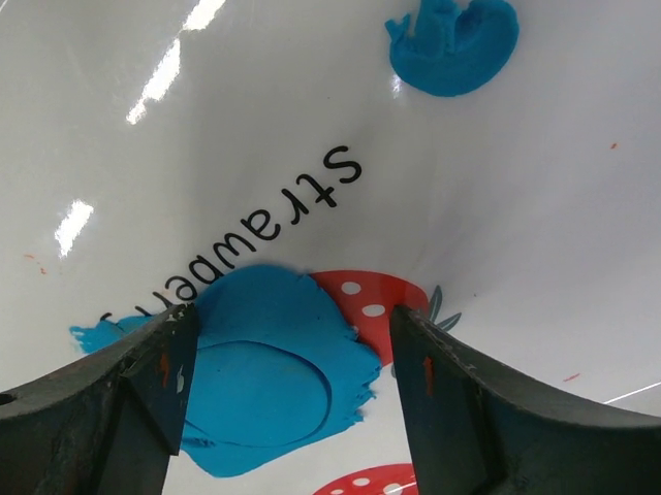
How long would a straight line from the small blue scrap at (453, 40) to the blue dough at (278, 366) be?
Just about 11.6 cm.

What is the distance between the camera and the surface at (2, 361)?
Approximately 16.2 cm.

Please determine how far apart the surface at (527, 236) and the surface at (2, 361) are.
I'd say 19.1 cm.

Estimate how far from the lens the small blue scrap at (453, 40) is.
Roughly 10.4 cm.

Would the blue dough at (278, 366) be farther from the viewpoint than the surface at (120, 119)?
yes

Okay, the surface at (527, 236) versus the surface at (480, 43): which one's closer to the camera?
Going with the surface at (480, 43).

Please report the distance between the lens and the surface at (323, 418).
I'd say 17.9 cm.

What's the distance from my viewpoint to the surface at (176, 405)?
Somewhere near 12.3 cm.

